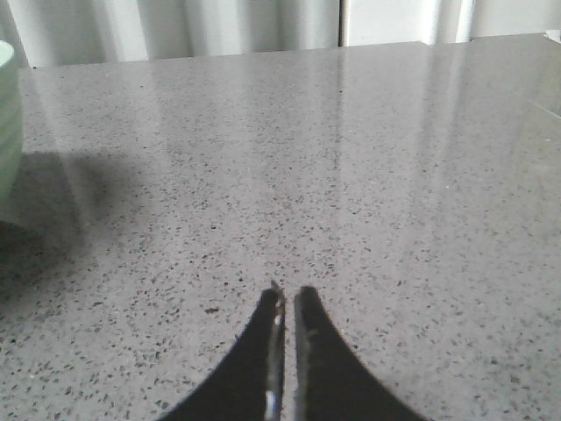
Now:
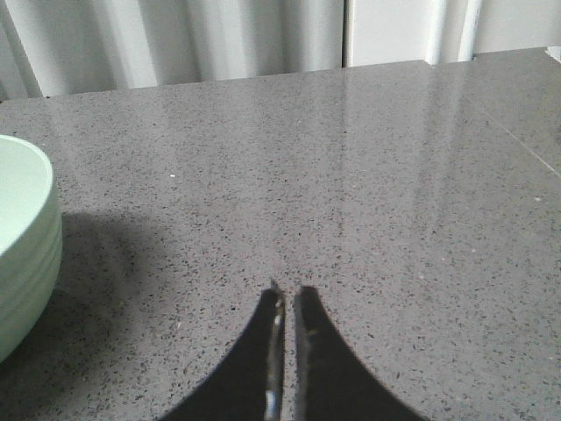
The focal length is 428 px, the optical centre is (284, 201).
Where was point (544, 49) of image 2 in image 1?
[542, 34]
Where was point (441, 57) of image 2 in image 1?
[439, 38]
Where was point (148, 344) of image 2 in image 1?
[113, 256]
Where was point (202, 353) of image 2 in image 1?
[174, 263]
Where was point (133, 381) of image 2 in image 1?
[92, 288]
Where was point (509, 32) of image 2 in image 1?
[507, 16]
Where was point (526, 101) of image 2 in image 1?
[527, 69]
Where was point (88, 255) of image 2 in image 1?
[56, 184]
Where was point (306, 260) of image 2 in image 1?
[296, 188]
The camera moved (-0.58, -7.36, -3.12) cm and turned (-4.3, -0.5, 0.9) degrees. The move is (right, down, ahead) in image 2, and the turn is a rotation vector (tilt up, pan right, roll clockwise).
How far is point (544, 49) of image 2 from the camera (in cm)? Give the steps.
Same point in image 1: (542, 34)
Lens distortion: small
Without the rotation = (542, 34) rotated by (4.3, 0.5, -0.9) degrees = (553, -10)
Shift in y = -10 − 49 = -59 px
Pixels from centre = -10 − 201 = -211 px
Depth = (focal length × move down − pixels from centre × move ahead) / shift = (428 × (-7.36) − (-211) × (-3.12)) / (-59) = (-3150.08 − 658.32) / (-59) = -3808.4 / (-59) = 64.5 cm
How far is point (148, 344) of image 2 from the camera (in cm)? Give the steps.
Same point in image 1: (113, 256)
Lens distortion: small
Without the rotation = (113, 256) rotated by (4.3, 0.5, -0.9) degrees = (119, 226)
Shift in y = 226 − 344 = -118 px
Pixels from centre = 226 − 201 = 25 px
Depth = (focal length × move down − pixels from centre × move ahead) / shift = (428 × (-7.36) − 25 × (-3.12)) / (-118) = (-3150.08 − (-78)) / (-118) = -3072.08 / (-118) = 26.0 cm
